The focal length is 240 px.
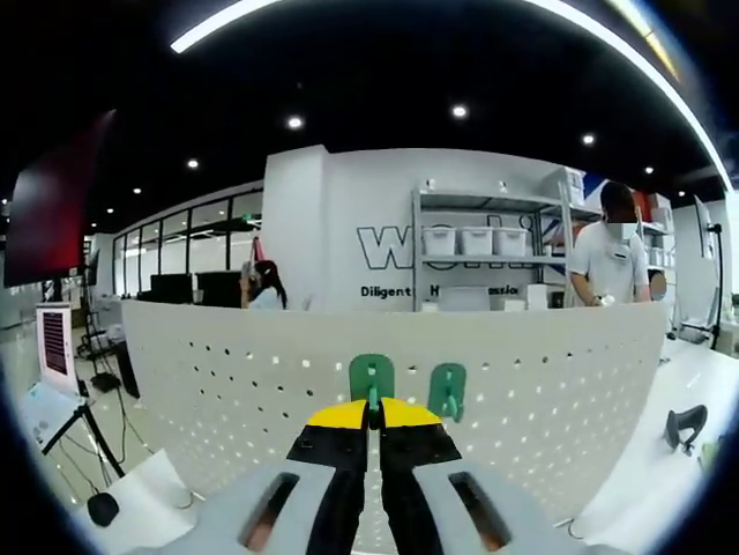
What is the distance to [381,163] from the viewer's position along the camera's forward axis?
253.1cm

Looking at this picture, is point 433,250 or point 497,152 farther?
point 497,152

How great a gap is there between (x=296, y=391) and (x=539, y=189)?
3.257 meters

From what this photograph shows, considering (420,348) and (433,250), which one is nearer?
(420,348)

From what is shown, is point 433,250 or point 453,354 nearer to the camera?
point 453,354

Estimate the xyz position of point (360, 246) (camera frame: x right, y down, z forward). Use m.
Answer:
(-0.134, -0.418, 2.590)

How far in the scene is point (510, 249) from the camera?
6.111 feet

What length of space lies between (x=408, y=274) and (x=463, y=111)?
69.49 inches

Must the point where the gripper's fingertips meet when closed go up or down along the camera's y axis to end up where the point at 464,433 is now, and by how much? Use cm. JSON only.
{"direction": "down", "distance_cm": 6.0}

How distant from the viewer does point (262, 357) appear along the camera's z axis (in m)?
0.173

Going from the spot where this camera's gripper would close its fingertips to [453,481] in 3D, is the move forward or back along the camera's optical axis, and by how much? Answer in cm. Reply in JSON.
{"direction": "back", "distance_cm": 7.9}

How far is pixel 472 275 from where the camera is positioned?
94.63 inches

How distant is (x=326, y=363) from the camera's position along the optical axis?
0.546ft

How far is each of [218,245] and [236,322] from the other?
397.3 cm

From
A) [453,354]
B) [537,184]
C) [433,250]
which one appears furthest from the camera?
[537,184]

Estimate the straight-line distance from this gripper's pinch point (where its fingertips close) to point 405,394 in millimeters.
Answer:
41

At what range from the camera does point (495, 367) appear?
15.1 centimetres

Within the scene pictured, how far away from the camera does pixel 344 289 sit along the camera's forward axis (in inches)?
103.70

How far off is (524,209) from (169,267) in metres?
5.772

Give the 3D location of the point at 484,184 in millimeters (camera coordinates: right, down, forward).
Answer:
(1261, -1153, 2402)

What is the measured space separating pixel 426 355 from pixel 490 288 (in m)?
2.532

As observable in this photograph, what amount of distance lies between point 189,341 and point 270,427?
11.4 cm

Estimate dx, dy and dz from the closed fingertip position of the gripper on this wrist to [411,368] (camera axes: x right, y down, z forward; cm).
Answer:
(1.5, 0.1, 3.2)

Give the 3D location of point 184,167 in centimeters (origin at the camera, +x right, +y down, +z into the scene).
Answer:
(-296.6, -186.3, 262.3)

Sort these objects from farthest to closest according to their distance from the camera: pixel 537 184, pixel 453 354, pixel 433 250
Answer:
pixel 537 184, pixel 433 250, pixel 453 354

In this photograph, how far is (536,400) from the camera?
0.486 feet

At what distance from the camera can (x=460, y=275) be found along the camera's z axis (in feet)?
7.937
